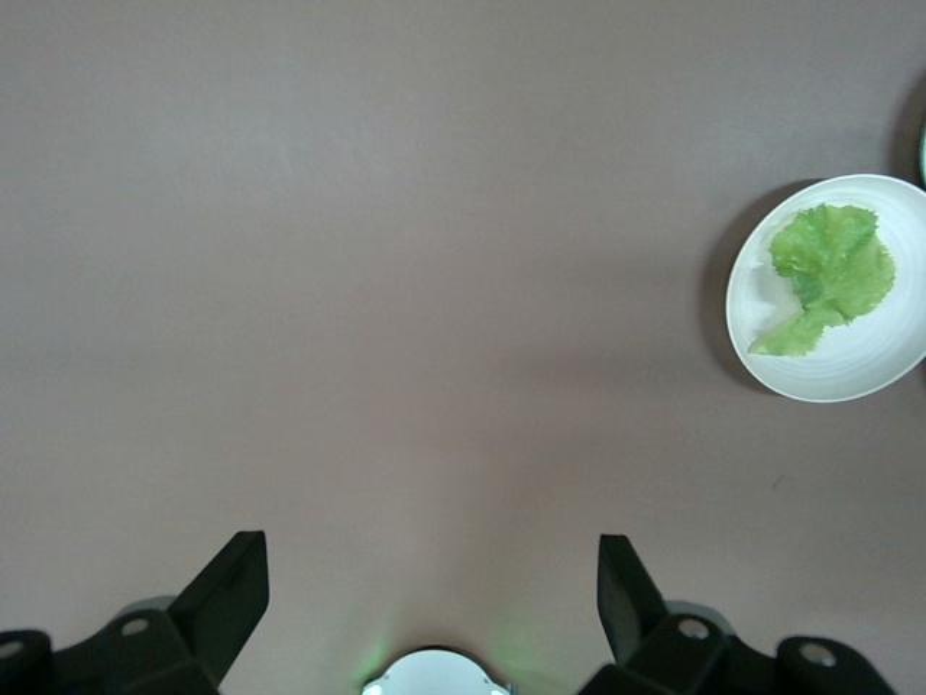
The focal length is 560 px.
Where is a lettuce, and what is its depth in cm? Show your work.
Position in the image: (831, 254)
Edges: (815, 346), (843, 207)
Apparent span = √((843 - 815)² + (346 - 207)²) = 142 px
Real span ≈ 13.9 cm
Depth = focal length × real span / apparent span = 560 × 13.9 / 142 = 54.8 cm
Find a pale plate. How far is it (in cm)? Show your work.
Position in the image: (863, 355)
Edges: (826, 181), (826, 401)
Apparent span = 401 - 181 = 220 px
Real span ≈ 22.3 cm
Depth = focal length × real span / apparent span = 560 × 22.3 / 220 = 56.8 cm
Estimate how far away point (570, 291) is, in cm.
58.0
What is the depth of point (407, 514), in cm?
65.7
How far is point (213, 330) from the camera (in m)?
0.598
